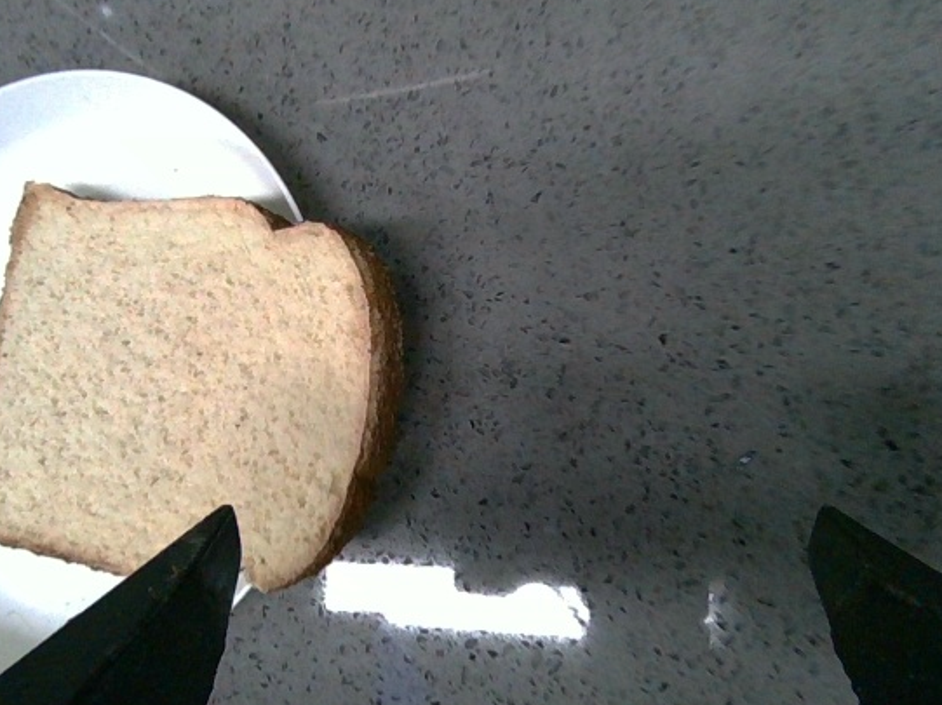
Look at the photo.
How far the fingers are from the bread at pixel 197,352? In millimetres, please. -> It's 119mm.
